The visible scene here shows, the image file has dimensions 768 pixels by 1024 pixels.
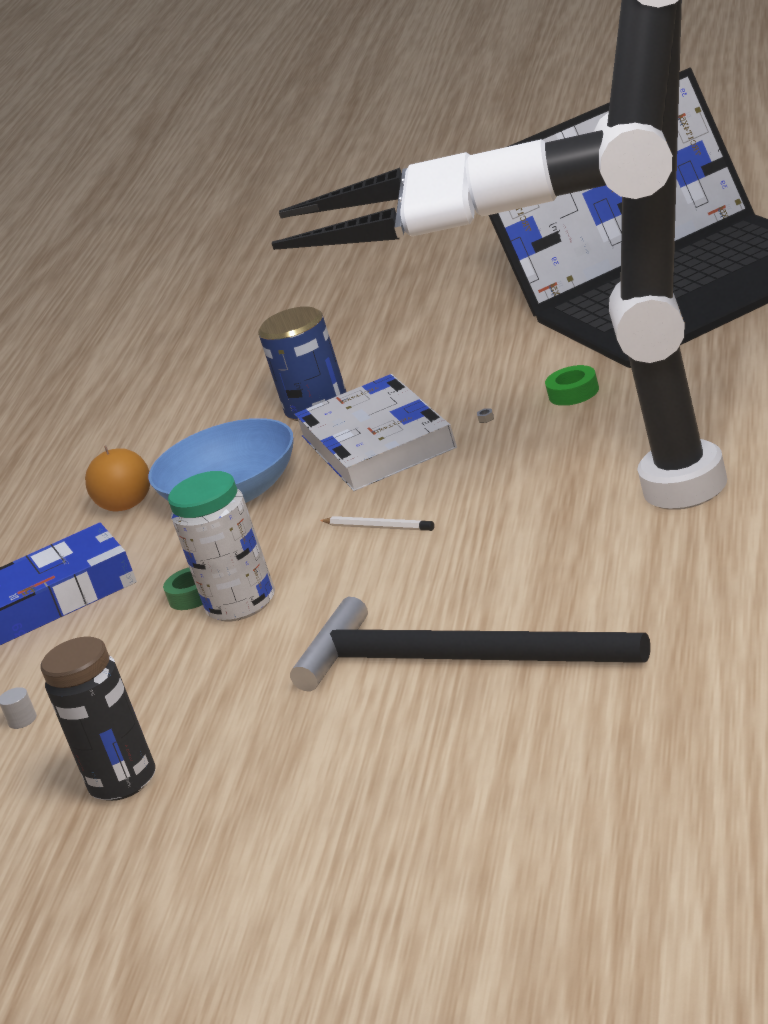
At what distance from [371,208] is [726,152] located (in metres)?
0.593

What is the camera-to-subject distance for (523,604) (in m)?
1.870

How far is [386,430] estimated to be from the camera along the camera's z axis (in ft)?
7.189

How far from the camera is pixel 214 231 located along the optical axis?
2981 millimetres

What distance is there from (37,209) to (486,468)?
1.419 metres

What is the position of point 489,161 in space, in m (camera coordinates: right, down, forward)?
(0.090, -0.298, 1.779)

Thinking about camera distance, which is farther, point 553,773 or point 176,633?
point 176,633

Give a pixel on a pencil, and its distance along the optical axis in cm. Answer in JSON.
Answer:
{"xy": [380, 523], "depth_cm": 206.2}

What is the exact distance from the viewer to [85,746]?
1740 mm

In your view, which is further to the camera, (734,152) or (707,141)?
(734,152)

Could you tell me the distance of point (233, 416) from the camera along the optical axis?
2400 mm

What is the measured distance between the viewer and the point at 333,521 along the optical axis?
2093mm

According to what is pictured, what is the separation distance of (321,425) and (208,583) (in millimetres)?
339

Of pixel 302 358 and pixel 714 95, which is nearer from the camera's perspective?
pixel 302 358

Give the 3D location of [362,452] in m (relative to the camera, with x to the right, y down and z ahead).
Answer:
(-0.022, -0.061, 2.161)

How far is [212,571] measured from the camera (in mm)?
1953

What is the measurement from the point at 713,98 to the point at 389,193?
1184 millimetres

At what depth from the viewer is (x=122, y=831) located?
1.729 metres

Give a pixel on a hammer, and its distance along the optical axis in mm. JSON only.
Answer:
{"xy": [456, 645], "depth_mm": 1802}
